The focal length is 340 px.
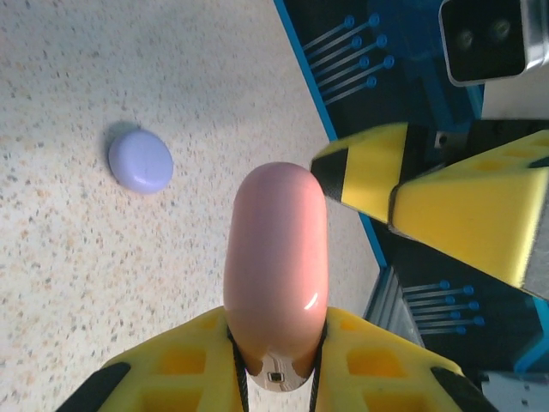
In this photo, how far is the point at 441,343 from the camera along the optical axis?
0.718 metres

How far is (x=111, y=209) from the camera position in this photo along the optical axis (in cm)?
23.3

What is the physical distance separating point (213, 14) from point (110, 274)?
33.4 centimetres

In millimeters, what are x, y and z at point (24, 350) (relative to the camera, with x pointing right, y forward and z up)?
(-131, 174, -76)

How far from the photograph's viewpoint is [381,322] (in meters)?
0.581

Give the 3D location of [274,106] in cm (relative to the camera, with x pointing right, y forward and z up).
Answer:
(-0.1, 46.7, 13.9)

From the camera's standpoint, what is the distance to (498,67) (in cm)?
14.9

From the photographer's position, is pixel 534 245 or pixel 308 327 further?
pixel 534 245

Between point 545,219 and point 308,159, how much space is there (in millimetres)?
428

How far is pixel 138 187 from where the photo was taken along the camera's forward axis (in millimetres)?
240

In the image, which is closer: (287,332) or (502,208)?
(287,332)

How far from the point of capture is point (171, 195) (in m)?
0.281

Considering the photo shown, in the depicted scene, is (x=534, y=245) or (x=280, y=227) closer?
(x=280, y=227)

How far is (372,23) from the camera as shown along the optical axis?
1.864 feet

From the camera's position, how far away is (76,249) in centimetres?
20.8

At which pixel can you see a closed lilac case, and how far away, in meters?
(139, 160), 0.240 meters

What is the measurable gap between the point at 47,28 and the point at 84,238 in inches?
5.86
